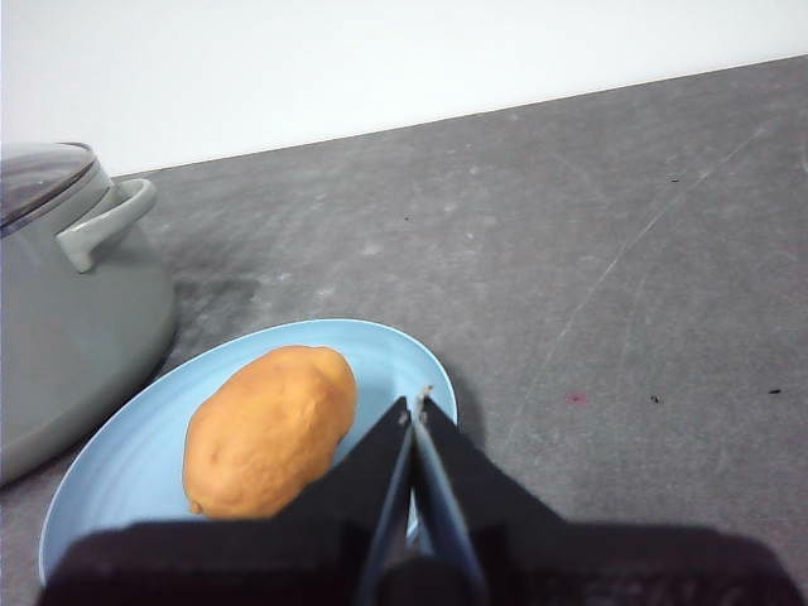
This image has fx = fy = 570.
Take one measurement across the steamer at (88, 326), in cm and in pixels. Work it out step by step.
True size ≈ 17.9 cm
Endpoints: (88, 147), (88, 433)
Size in the image = 433 - 147 = 286 px
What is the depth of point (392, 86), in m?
0.733
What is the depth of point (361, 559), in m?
0.069
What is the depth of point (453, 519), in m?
0.083
